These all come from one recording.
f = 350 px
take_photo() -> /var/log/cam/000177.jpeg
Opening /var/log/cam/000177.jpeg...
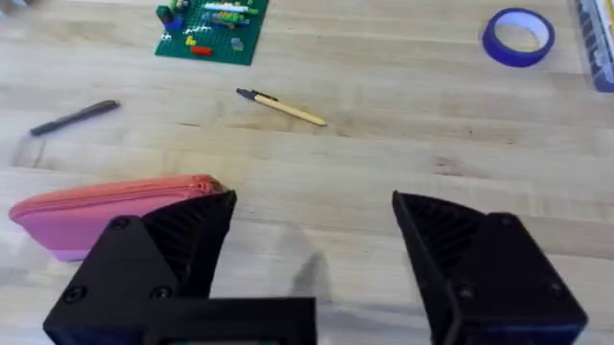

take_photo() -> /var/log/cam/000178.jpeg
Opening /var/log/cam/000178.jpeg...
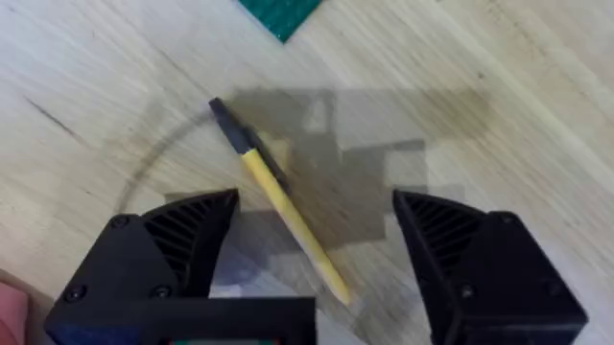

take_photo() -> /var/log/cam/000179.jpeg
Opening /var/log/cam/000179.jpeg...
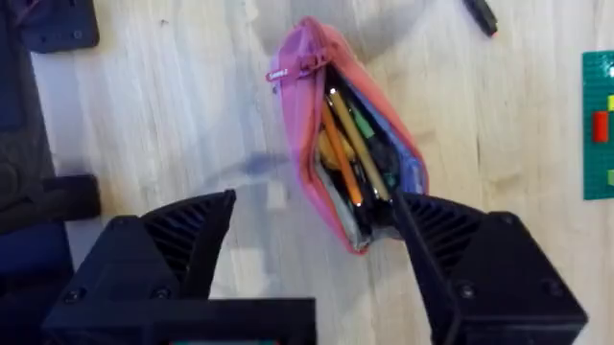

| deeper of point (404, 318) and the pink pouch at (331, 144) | Point (404, 318) |
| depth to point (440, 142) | 378 millimetres |
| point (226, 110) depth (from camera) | 366 millimetres |
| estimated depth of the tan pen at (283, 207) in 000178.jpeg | 203 millimetres |
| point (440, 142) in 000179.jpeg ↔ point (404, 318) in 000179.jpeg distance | 201 millimetres |
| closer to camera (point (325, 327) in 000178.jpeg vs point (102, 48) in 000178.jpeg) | Point (102, 48) in 000178.jpeg |
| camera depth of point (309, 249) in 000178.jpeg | 211 millimetres |
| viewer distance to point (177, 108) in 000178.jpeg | 197 millimetres |
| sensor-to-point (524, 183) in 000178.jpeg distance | 229 millimetres |
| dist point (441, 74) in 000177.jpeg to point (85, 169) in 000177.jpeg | 541 millimetres |
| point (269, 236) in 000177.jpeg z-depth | 454 millimetres |
